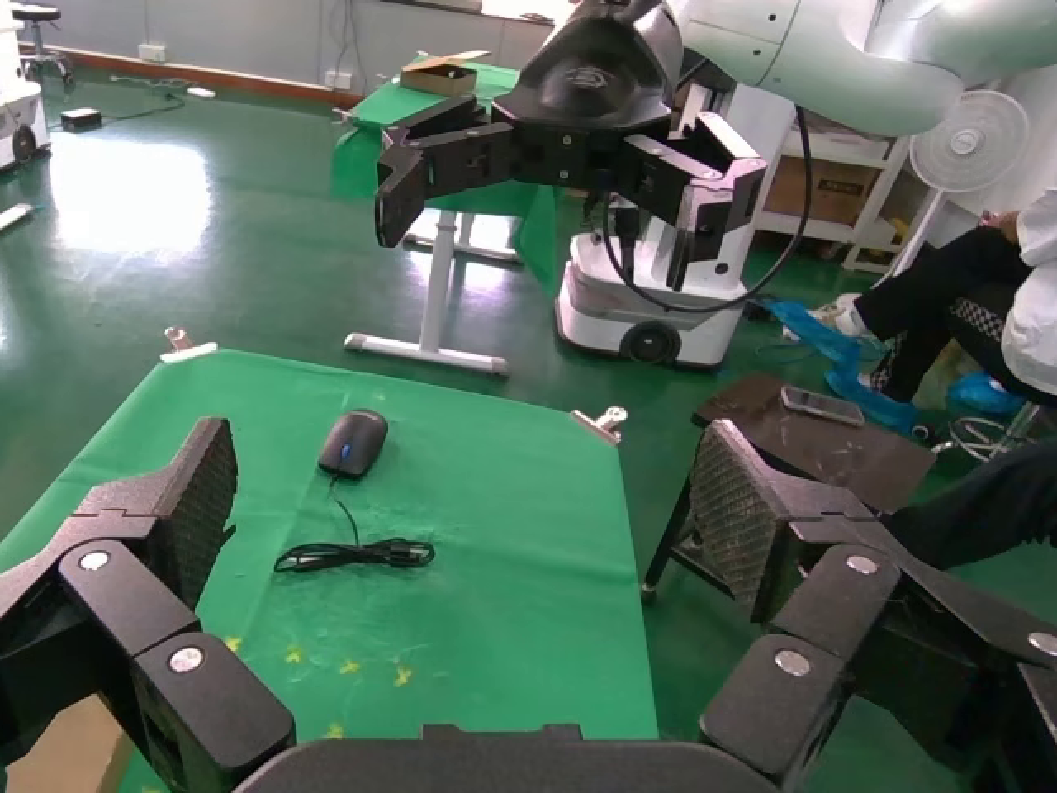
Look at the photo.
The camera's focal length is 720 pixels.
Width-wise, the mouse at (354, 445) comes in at 0.060 meters.
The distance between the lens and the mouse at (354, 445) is 0.780 meters.
